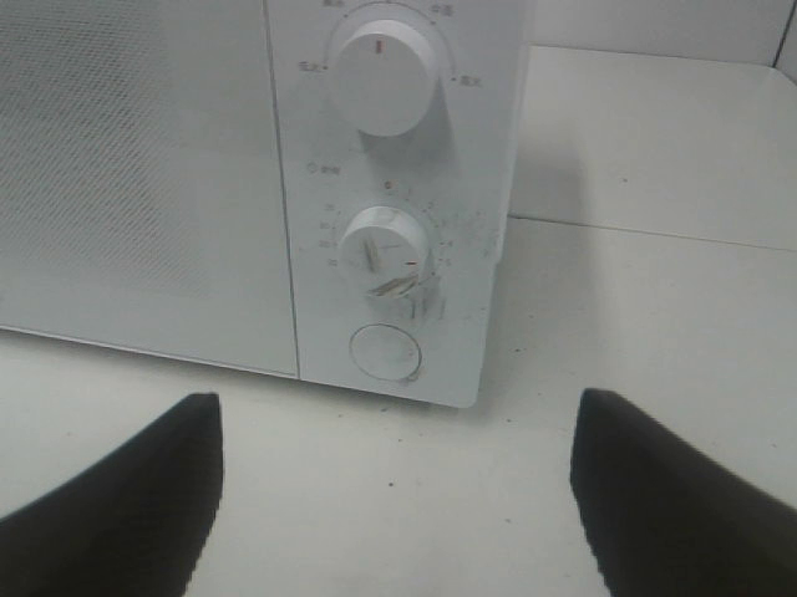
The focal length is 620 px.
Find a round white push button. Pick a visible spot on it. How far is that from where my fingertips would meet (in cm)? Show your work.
Where the fingertips would meet: at (399, 436), depth ≈ 12.0 cm
Round white push button: at (387, 352), depth ≈ 30.6 cm
Ahead = object depth - fingertip depth = 30.6 - 12.0 = 18.6 cm
Right of the fingertips ≈ -0.5 cm
Down from the fingertips ≈ 0.7 cm
Straight-line distance = sqrt(ahead^2 + right^2 + down^2) = sqrt(18.6^2 + (-0.5)^2 + 0.7^2) = 18.6 cm
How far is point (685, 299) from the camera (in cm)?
44.2
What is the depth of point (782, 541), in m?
0.070
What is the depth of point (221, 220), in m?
0.286
